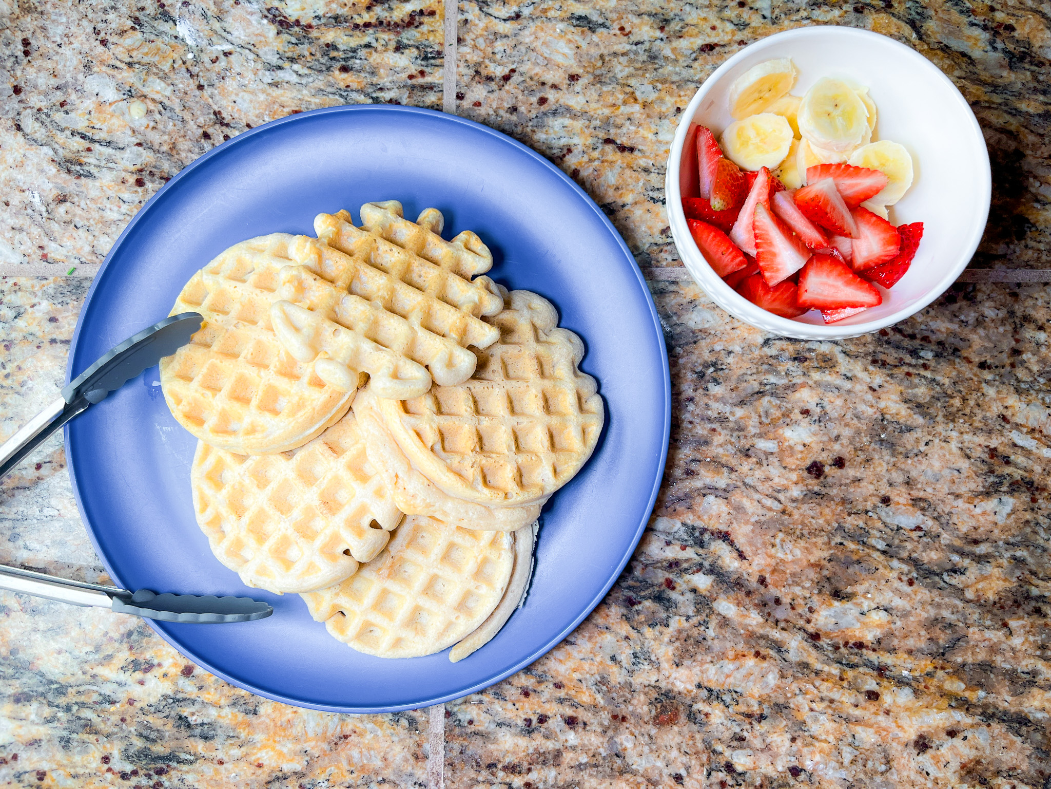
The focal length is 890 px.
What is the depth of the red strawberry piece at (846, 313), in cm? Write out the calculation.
Opposite edges: (821, 314), (866, 309)
Physical size ≈ 2.0 cm
Size in the image = sqrt((866 - 821)^2 + (314 - 309)^2) = 45 px
Distance from the camera = focal length * physical size / size in the image = 890 * 2.0 / 45 = 39.6 cm
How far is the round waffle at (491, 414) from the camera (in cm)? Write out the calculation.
Opposite edges: (422, 472), (581, 340)
Physical size ≈ 9.9 cm
Size in the image = sqrt((581 - 422)^2 + (472 - 340)^2) = 207 px
Distance from the camera = focal length * physical size / size in the image = 890 * 9.9 / 207 = 42.6 cm
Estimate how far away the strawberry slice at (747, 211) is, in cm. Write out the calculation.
Opposite edges: (765, 167), (741, 250)
Physical size ≈ 3.8 cm
Size in the image = sqrt((765 - 741)^2 + (250 - 167)^2) = 86 px
Distance from the camera = focal length * physical size / size in the image = 890 * 3.8 / 86 = 39.3 cm
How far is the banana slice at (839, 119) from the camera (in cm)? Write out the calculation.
Opposite edges: (834, 77), (834, 151)
Physical size ≈ 3.2 cm
Size in the image = 151 - 77 = 74 px
Distance from the camera = focal length * physical size / size in the image = 890 * 3.2 / 74 = 38.5 cm
